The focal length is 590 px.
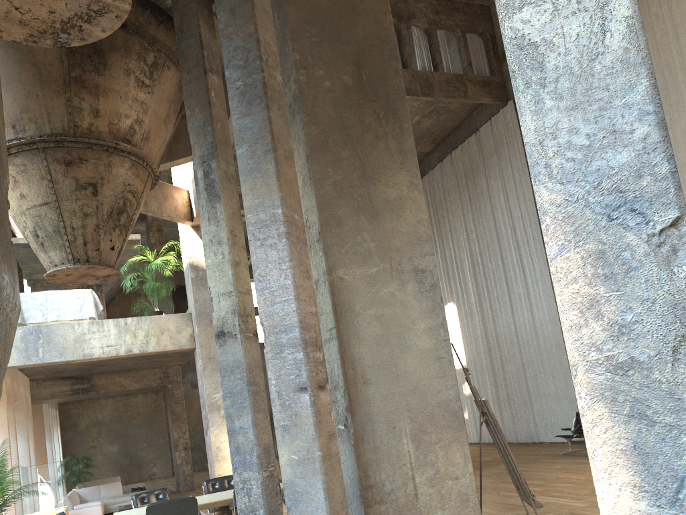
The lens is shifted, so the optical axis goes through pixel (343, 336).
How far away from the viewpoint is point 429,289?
533cm

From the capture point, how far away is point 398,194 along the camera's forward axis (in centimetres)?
538

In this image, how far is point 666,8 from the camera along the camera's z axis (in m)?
10.8

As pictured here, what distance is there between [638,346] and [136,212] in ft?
22.0

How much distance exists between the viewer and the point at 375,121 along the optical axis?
17.8ft

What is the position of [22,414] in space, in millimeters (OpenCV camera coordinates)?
(-8039, 1943, 14764)

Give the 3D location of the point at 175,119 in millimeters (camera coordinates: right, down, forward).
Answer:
(-2123, -2760, 7479)

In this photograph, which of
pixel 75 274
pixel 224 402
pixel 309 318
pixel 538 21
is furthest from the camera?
pixel 75 274

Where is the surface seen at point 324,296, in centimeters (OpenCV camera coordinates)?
(-16, -35, 507)

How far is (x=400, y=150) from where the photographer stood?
548 centimetres

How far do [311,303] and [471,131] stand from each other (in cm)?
1431

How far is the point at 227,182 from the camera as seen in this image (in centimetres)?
605

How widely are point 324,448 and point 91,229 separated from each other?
13.8 feet

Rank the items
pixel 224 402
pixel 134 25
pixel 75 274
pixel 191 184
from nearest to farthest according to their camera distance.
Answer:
1. pixel 224 402
2. pixel 134 25
3. pixel 75 274
4. pixel 191 184

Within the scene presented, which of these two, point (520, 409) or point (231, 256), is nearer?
point (231, 256)

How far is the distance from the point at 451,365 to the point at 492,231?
11.7 metres

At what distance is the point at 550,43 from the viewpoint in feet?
5.02

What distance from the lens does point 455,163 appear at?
57.0ft

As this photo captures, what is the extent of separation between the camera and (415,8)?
14.7 m

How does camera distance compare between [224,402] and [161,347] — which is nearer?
[224,402]

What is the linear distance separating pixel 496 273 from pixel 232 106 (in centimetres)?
1278

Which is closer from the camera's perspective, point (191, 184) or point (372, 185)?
point (372, 185)

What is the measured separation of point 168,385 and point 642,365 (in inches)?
698
